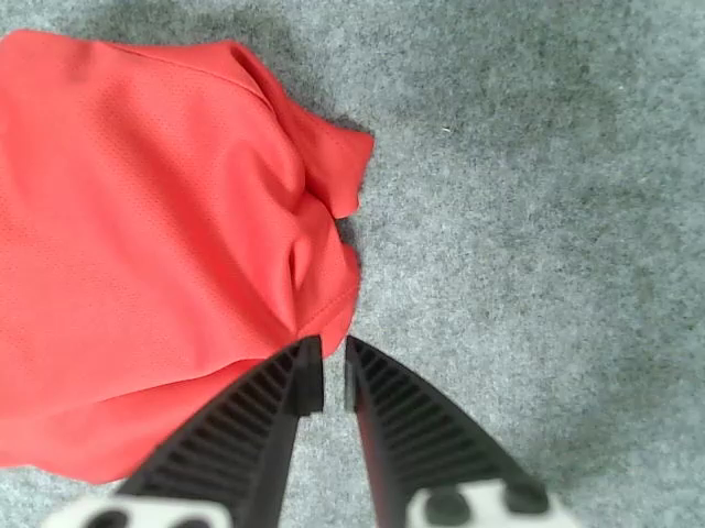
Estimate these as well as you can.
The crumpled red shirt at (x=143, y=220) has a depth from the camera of 166 millimeters.
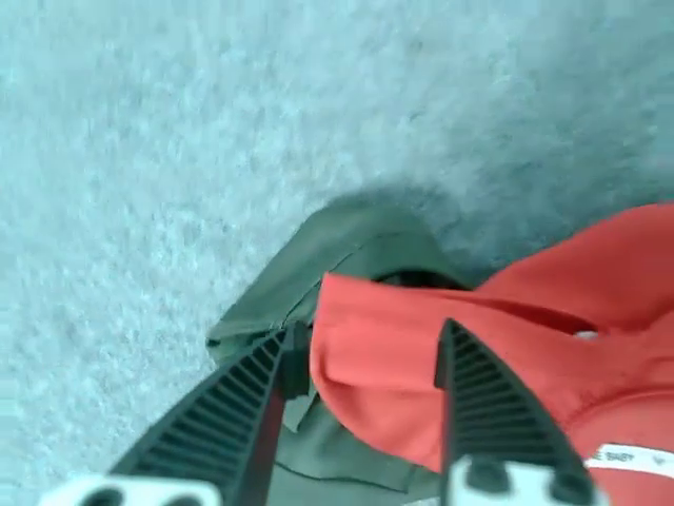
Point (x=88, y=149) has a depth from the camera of 303 millimeters.
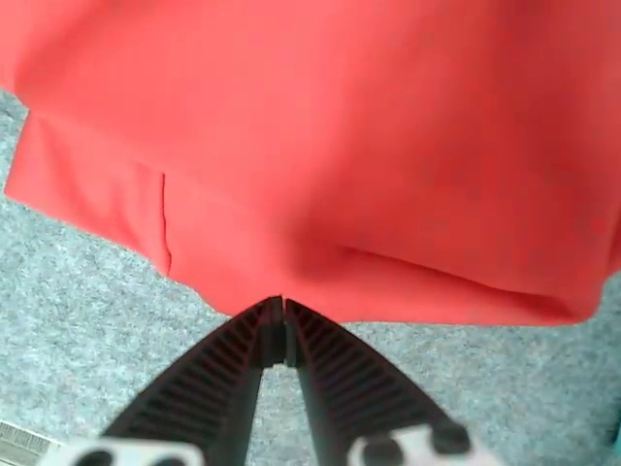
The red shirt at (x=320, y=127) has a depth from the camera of 115 millimeters.
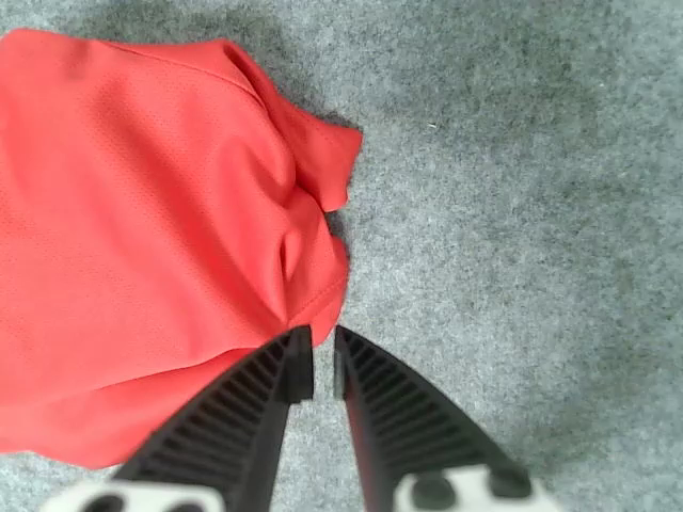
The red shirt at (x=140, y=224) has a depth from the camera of 167 millimeters.
